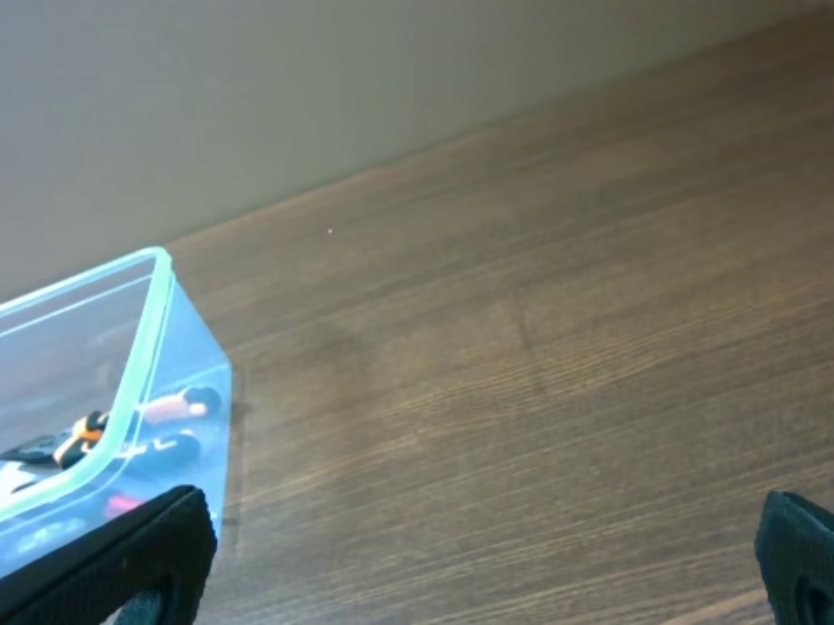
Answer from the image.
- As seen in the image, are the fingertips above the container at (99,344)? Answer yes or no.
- No
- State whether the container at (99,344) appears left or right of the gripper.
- Left
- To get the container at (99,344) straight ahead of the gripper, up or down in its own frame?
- Down
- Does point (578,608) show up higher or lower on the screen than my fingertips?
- Lower
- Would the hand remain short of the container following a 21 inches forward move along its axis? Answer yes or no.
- No
